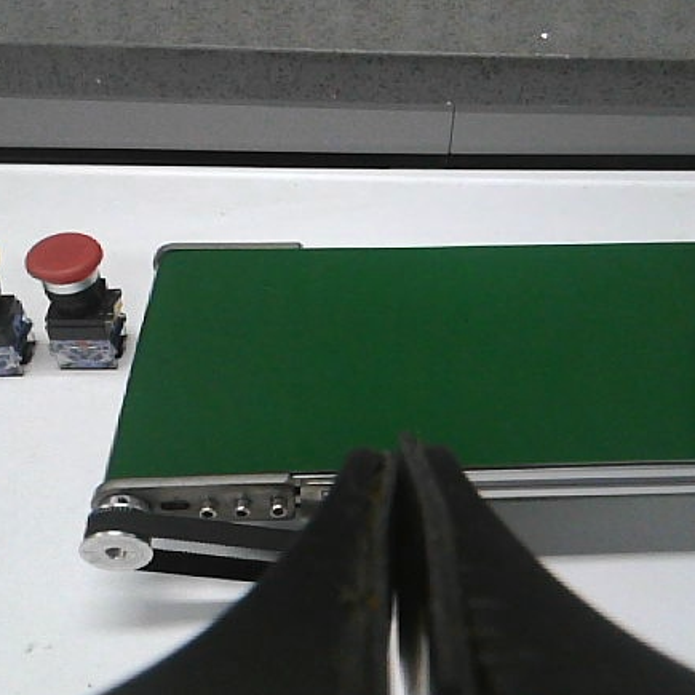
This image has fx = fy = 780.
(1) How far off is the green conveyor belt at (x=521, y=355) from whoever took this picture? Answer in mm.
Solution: 378 mm
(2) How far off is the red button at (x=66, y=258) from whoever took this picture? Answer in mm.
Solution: 413 mm
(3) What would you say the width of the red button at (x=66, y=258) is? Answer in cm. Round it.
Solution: 4 cm
